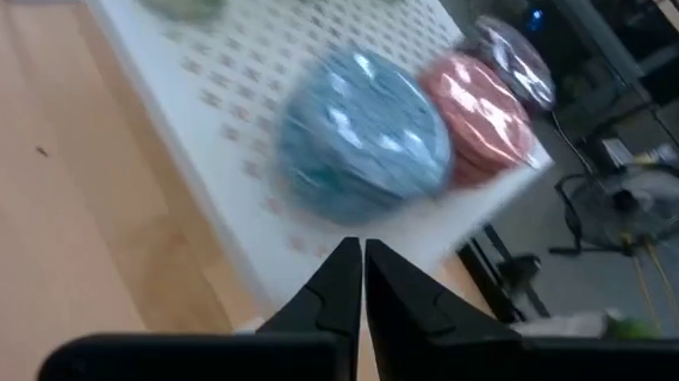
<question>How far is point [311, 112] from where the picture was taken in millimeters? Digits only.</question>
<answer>130</answer>
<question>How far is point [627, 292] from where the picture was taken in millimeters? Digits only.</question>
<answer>2198</answer>
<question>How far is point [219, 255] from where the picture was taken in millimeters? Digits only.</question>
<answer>281</answer>
